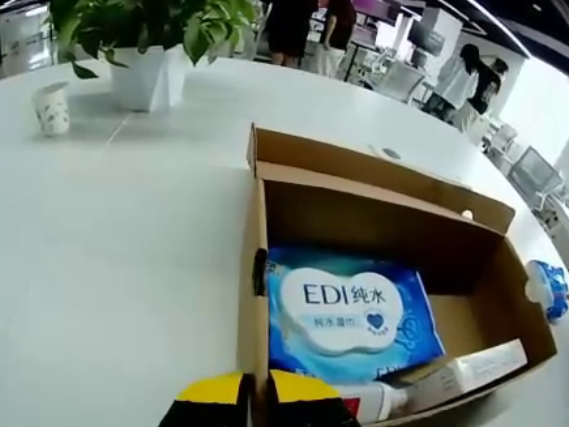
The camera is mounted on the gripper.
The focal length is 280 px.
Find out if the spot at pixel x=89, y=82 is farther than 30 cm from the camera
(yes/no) yes
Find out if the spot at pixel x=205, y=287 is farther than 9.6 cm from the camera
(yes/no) yes
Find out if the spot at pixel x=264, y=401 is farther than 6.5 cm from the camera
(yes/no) yes
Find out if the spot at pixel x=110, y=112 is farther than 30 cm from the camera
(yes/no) yes
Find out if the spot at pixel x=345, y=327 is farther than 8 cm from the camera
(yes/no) yes
